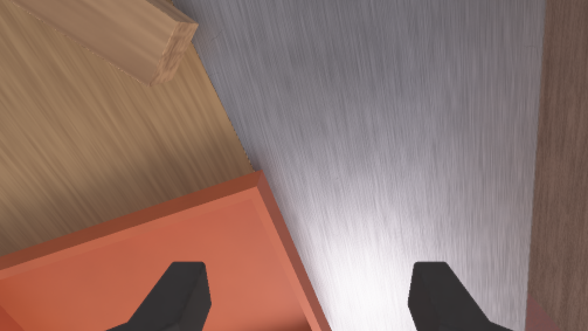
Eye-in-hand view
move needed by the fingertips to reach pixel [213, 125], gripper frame left by 2.1 inches, up by 0.8 inches, forward by 4.3 inches
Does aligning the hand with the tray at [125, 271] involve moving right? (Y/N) N
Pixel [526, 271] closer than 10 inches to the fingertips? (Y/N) Y
